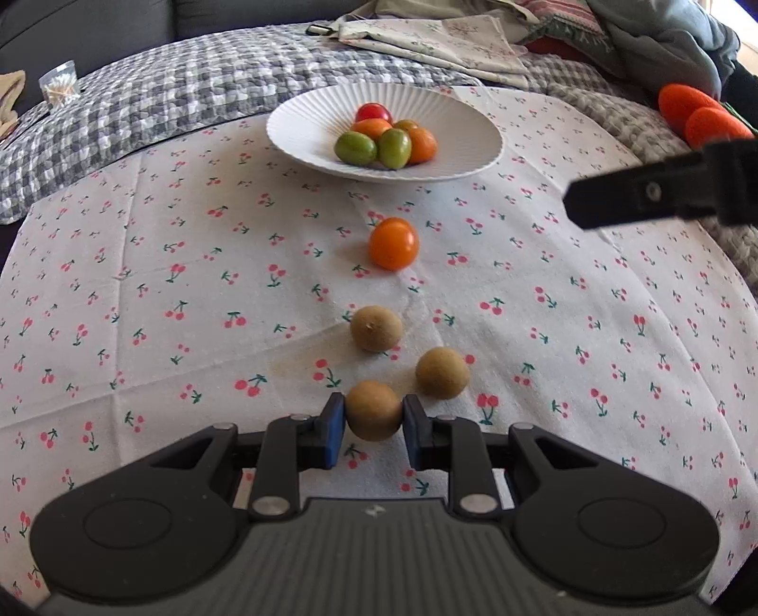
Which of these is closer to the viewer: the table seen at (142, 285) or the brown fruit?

the brown fruit

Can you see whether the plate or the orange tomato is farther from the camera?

the plate

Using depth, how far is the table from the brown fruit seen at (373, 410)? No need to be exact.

194 mm

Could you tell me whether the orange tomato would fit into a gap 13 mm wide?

nope

